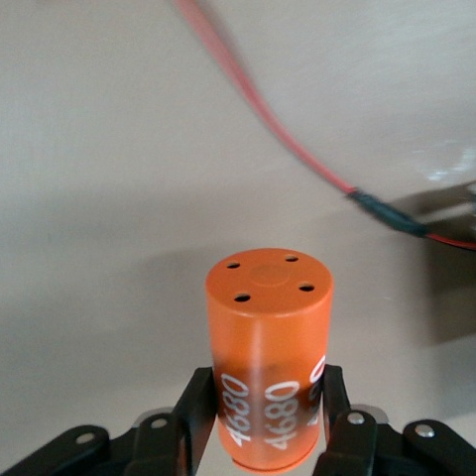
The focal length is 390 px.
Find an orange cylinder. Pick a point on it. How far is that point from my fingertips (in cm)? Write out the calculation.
Where the fingertips would meet: pixel (268, 387), depth ~ 16.4 cm
Orange cylinder: pixel (268, 295), depth ~ 12.7 cm
Ahead = object depth - fingertip depth = 12.7 - 16.4 = -3.7 cm
Right of the fingertips ~ 0.2 cm
Down from the fingertips ~ -4.5 cm
Total distance = sqrt(ahead**2 + right**2 + down**2) = sqrt((-3.7)**2 + 0.2**2 + (-4.5)**2) = 5.8 cm
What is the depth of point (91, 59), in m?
0.207
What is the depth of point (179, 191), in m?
0.233
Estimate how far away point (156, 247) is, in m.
0.240
